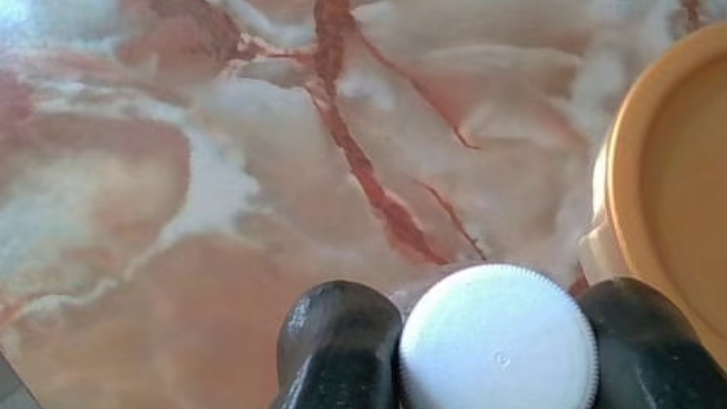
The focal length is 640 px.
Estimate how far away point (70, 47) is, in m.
0.25
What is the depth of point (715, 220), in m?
0.19
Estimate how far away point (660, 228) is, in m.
0.19
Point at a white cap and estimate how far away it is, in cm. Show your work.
Position in the image: (496, 345)
Edges: (400, 366), (596, 366)
Span in pixels = 596 - 400 = 196 px
Real span ≈ 2.7 cm
Depth = focal length * real span / span in pixels = 640 * 2.7 / 196 = 8.8 cm
